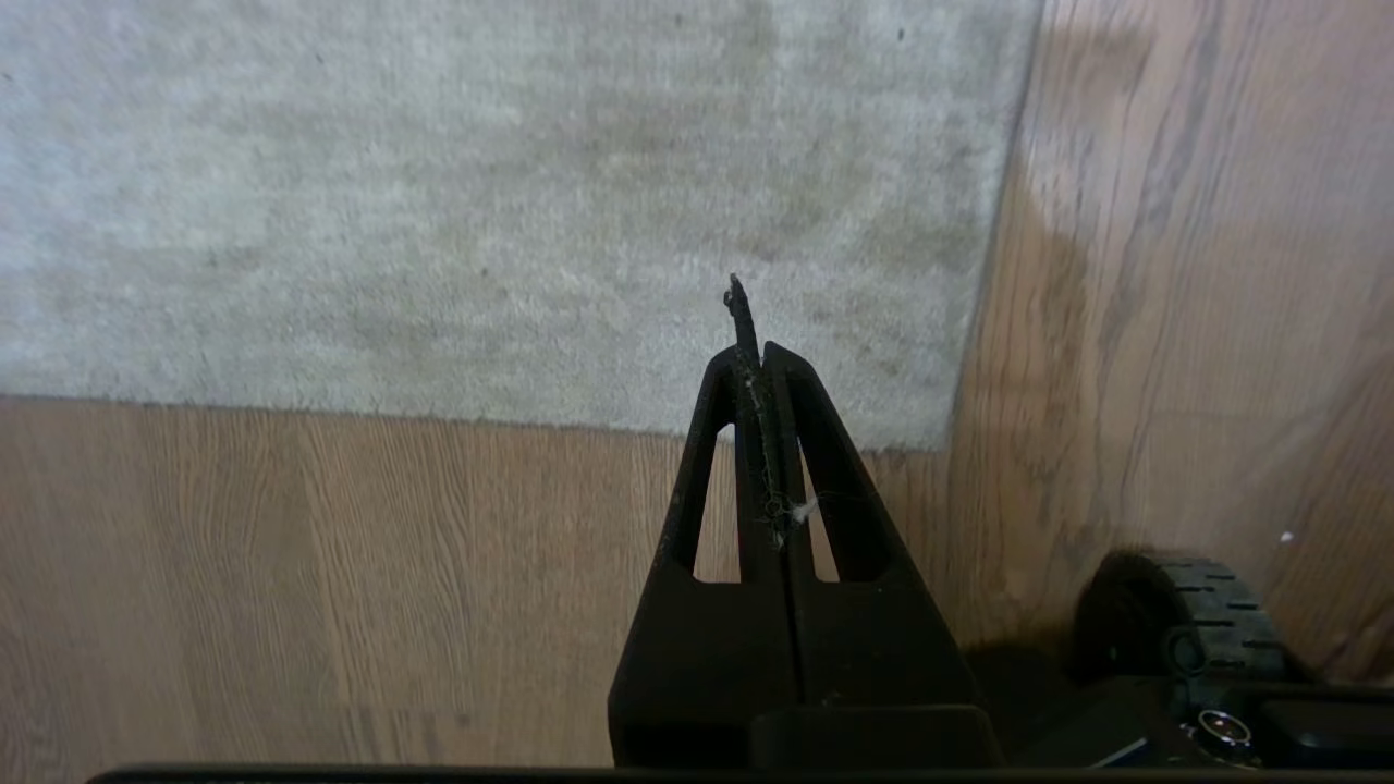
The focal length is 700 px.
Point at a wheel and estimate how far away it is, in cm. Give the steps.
Pixel: (1173, 619)
Opposite edges: (1076, 616), (1266, 615)
Apparent span = √((1266 − 1076)² + (616 − 615)²) = 190 px
Actual span ≈ 12.9 cm
Distance from the camera = focal length × actual span ÷ apparent span = 700 × 12.9 ÷ 190 = 47.5 cm
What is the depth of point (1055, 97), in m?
0.446
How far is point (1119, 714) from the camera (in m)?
0.363
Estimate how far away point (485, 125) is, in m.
0.449
